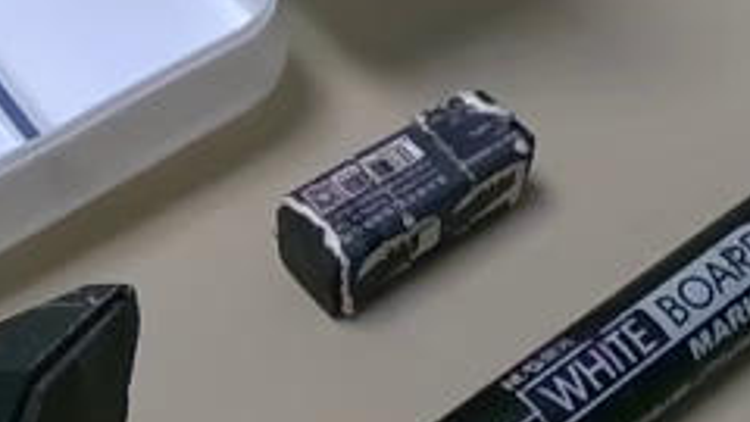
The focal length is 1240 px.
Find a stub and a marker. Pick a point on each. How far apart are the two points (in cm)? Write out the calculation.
Stub: pixel (407, 201), depth ~ 19.2 cm
Marker: pixel (545, 414), depth ~ 16.9 cm
Difference in the image plane ~ 3.5 cm
Depth difference = 19.2 - 16.9 = 2.3 cm
Straight-line distance = sqrt(difference in the image plane**2 + depth difference**2) = sqrt(3.5**2 + 2.3**2) = 4.2 cm
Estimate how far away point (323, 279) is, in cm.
19.0
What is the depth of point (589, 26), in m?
0.231
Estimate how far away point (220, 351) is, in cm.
18.9
